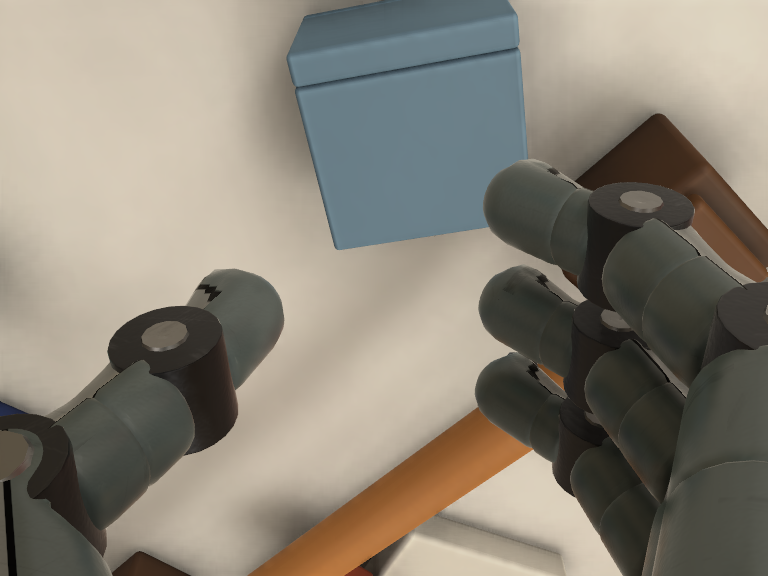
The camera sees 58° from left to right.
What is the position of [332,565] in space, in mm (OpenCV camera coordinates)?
(-25, 134, 338)

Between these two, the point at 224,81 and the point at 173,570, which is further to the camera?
the point at 173,570

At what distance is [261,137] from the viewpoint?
320 mm

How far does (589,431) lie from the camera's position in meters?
0.11

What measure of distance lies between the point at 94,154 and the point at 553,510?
0.35 metres

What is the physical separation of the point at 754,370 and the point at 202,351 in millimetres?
69

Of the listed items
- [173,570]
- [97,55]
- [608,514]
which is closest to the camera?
[608,514]

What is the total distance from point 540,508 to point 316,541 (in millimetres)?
183

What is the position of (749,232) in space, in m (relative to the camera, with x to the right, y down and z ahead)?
(0.145, -0.022, 0.277)

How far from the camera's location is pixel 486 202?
107mm

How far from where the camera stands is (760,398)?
60 millimetres

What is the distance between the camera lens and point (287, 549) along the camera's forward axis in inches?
14.09

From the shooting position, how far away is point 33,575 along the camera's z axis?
0.07 metres

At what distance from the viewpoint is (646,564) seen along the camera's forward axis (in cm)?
7.6

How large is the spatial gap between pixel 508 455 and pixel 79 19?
0.839ft

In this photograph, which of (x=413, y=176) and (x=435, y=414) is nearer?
(x=413, y=176)

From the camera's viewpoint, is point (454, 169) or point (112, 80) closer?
point (454, 169)

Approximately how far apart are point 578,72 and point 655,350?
247 mm

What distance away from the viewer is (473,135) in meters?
0.26

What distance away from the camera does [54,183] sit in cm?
33.3

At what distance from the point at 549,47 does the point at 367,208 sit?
0.351 feet

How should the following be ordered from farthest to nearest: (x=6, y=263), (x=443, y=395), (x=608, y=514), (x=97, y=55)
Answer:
(x=443, y=395), (x=6, y=263), (x=97, y=55), (x=608, y=514)

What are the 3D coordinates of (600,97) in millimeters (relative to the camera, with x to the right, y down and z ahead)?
(95, -84, 308)
